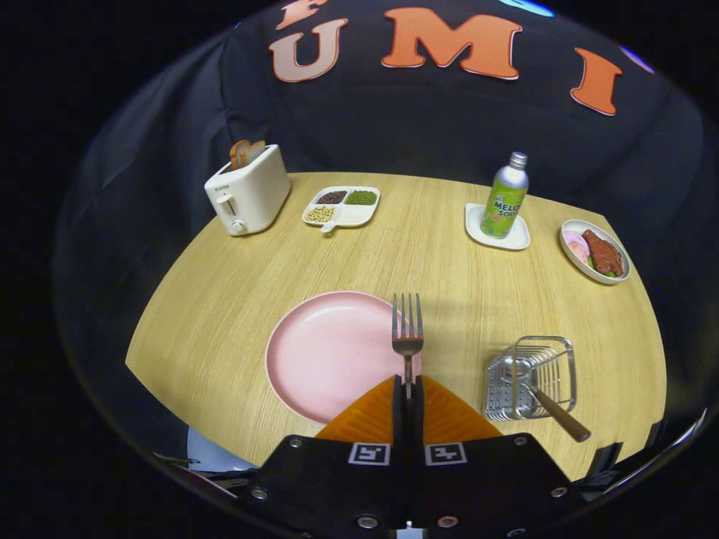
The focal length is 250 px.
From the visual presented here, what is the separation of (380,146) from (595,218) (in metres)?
0.682

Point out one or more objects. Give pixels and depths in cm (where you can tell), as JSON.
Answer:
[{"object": "brown wooden handle", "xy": [560, 414]}, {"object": "green soda bottle", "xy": [505, 198], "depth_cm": 34.3}, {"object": "bare pink plate", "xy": [324, 355], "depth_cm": 30.9}, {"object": "white toaster", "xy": [247, 195], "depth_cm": 43.8}, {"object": "metal fork", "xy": [407, 330]}, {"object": "wire cutlery holder", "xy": [531, 376]}]

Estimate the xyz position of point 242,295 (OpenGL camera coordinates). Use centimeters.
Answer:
(-21.3, -4.9, -40.5)

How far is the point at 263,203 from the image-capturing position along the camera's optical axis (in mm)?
482

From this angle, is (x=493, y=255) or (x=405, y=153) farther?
(x=405, y=153)

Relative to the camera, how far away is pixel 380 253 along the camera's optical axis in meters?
0.435

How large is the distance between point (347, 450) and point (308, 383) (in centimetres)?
24.9

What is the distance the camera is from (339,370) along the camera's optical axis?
29.3 centimetres

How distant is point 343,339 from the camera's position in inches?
12.70

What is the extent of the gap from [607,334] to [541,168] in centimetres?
55.1

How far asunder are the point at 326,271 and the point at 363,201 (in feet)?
0.710

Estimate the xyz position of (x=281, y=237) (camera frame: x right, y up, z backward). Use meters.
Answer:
(-0.168, 0.077, -0.501)

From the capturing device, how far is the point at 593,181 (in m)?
0.435

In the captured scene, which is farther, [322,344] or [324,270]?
[324,270]

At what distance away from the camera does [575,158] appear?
1.367 feet

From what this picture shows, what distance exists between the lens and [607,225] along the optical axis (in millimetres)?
404

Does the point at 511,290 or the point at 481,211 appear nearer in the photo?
the point at 511,290

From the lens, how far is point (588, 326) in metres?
0.258
